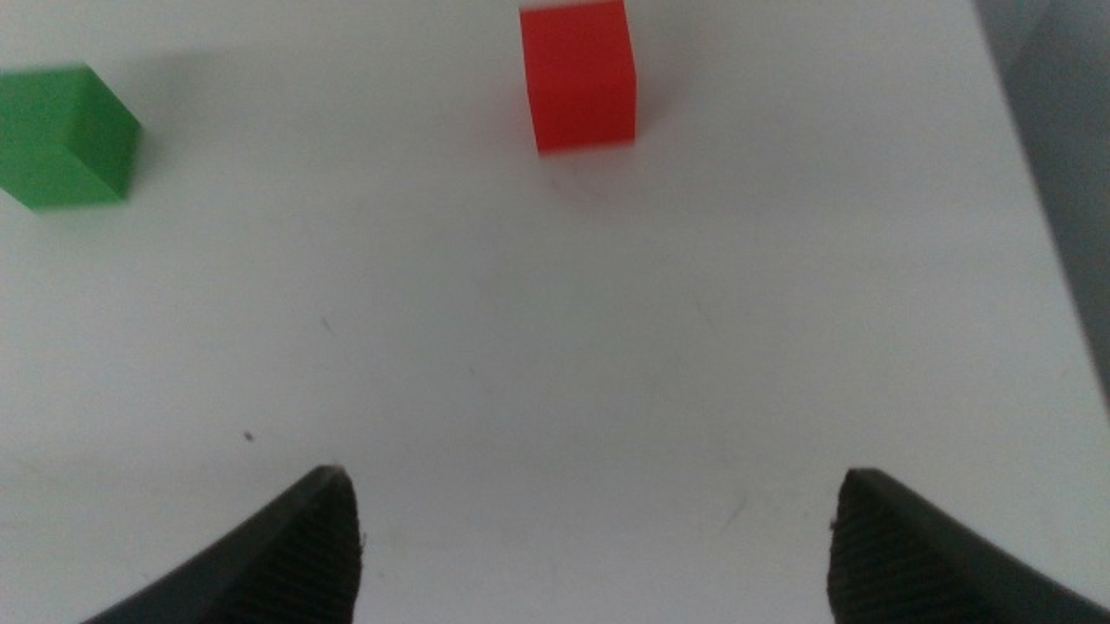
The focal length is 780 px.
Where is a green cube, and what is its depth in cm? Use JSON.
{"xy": [65, 136], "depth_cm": 36.4}
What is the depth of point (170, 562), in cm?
33.2
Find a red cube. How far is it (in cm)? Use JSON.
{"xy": [581, 75], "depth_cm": 34.6}
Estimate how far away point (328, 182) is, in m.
0.398
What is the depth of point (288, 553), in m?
0.090
